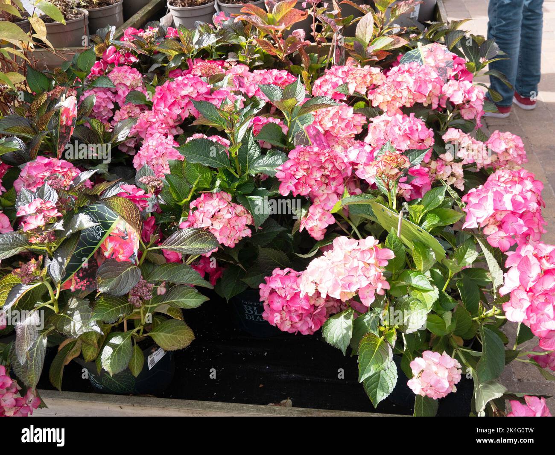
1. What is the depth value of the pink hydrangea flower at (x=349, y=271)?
Roughly 131.6 cm from the viewpoint.
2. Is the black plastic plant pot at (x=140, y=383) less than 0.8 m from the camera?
no
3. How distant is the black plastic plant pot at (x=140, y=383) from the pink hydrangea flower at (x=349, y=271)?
roughly 52.9 cm
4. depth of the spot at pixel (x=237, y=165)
152.1 cm or so.
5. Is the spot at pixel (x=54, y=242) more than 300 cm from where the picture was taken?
no
